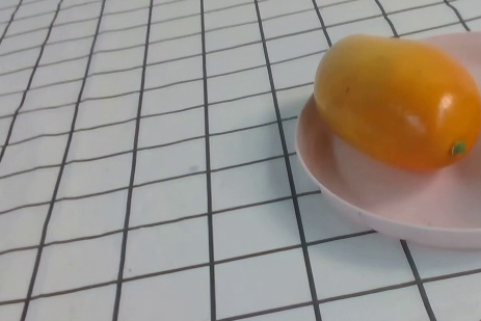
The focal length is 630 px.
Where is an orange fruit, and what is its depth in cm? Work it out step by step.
Position in the image: (398, 100)
Edges: (383, 163), (412, 41)
Size in pixels = √((412 − 383)² + (163 − 41)²) = 125 px
True size ≈ 6.3 cm
Depth = focal length × true size ÷ size in pixels = 630 × 6.3 ÷ 125 = 31.8 cm
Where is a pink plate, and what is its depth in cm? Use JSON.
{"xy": [441, 210], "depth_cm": 30.7}
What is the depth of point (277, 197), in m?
0.339
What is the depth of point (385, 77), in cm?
30.4
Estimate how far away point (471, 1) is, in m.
0.469
